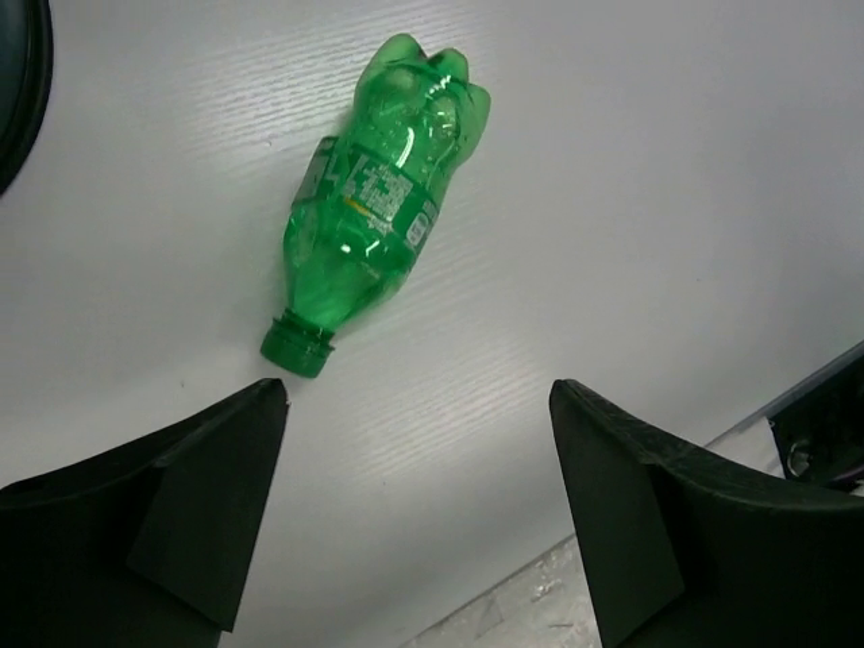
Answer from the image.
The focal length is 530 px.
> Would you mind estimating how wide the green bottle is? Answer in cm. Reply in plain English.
From the image, the width of the green bottle is estimated at 5.9 centimetres.
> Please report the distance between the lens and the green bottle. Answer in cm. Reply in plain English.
As far as I can tell, the green bottle is 21.9 centimetres from the camera.
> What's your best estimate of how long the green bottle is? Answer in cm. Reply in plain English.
End to end, the green bottle spans about 15.8 centimetres.
